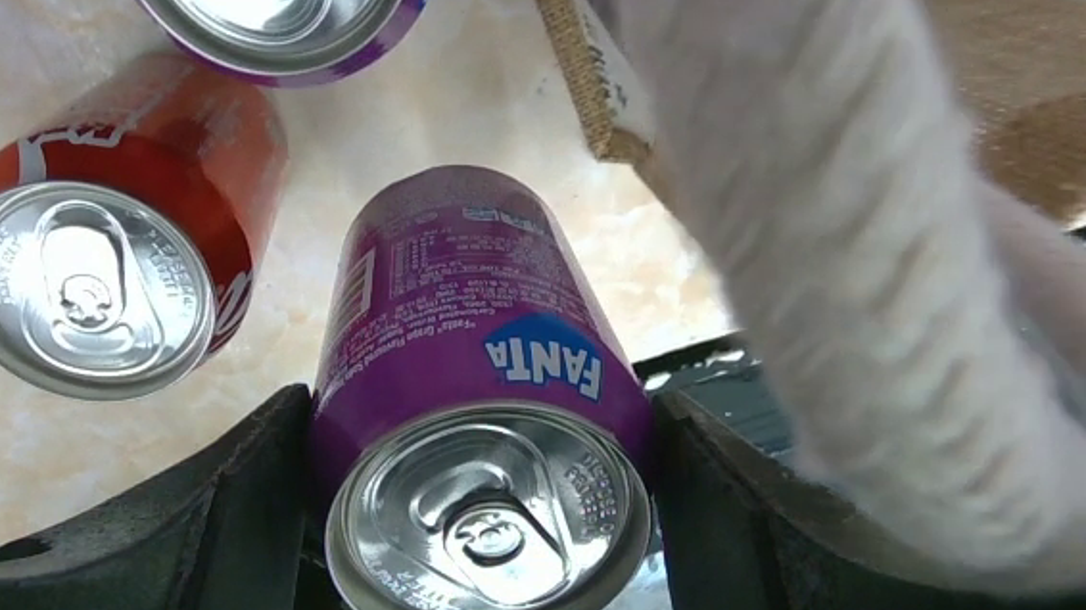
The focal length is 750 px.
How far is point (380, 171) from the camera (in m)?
0.273
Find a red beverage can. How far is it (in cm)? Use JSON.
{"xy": [112, 240], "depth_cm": 15.6}
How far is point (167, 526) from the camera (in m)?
0.082
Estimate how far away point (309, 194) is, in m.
0.274
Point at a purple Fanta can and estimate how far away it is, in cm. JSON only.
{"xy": [482, 426], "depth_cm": 11.5}
